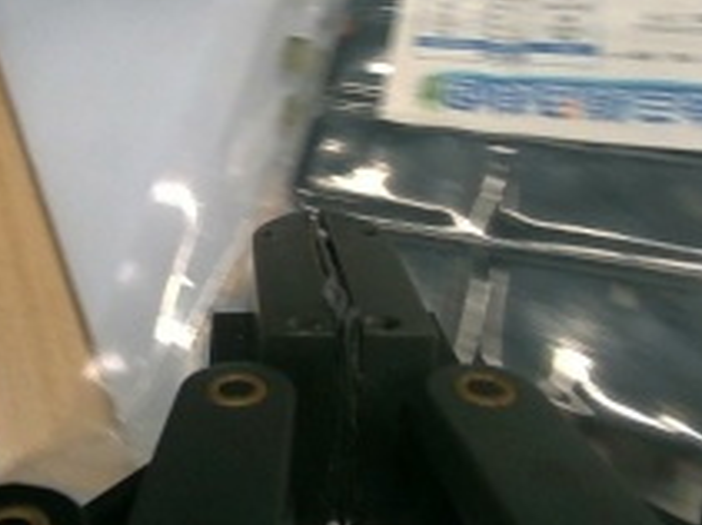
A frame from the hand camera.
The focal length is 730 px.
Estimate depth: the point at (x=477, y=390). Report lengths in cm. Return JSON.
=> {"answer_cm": 7.4}
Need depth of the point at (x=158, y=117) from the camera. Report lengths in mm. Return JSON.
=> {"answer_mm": 171}
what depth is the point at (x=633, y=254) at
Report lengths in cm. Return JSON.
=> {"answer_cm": 12.6}
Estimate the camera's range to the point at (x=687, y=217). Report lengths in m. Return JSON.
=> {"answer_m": 0.129}
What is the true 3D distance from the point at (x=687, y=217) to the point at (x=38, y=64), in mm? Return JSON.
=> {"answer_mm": 155}
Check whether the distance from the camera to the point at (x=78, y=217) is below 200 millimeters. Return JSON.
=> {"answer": true}
